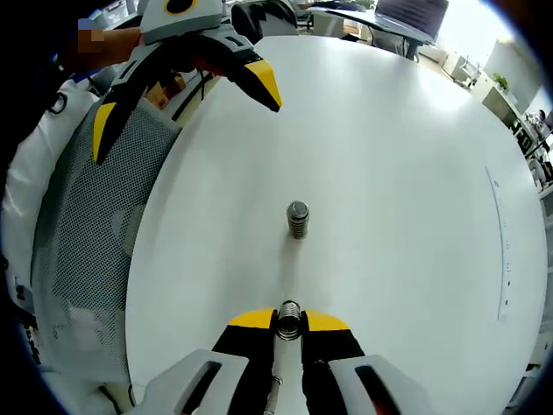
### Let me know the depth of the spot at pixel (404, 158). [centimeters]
19.8 centimeters

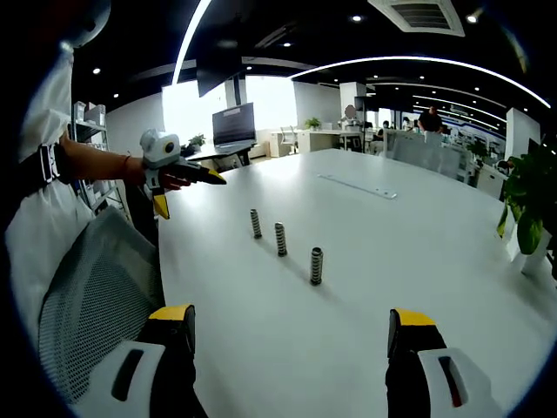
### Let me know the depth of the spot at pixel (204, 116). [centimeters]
344.9 centimeters

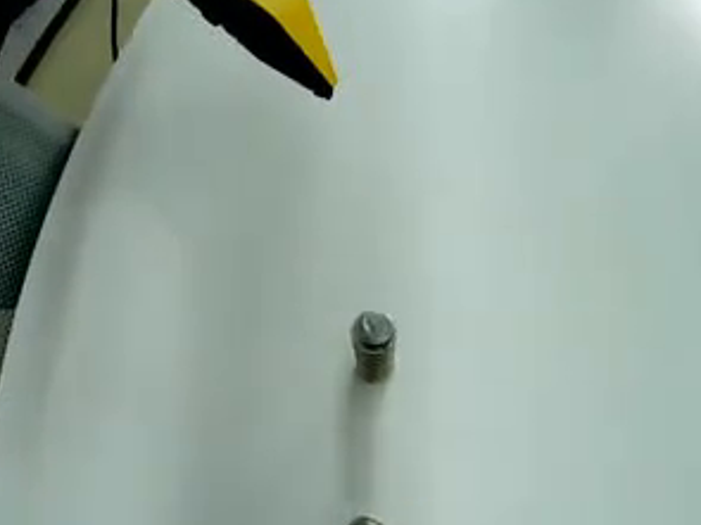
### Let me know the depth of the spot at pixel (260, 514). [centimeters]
19.8 centimeters

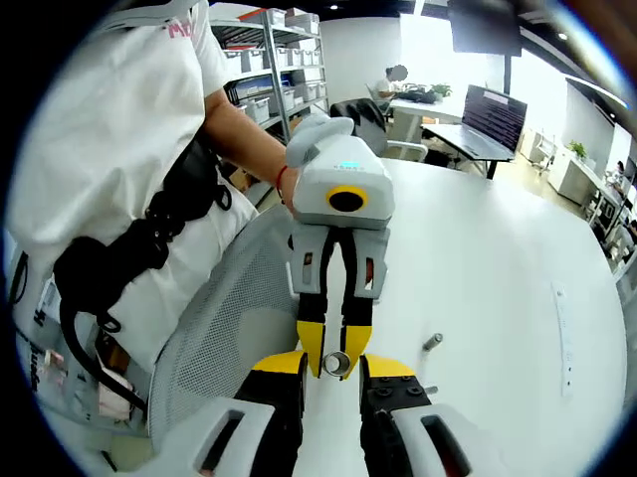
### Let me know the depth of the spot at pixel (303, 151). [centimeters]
13.5 centimeters

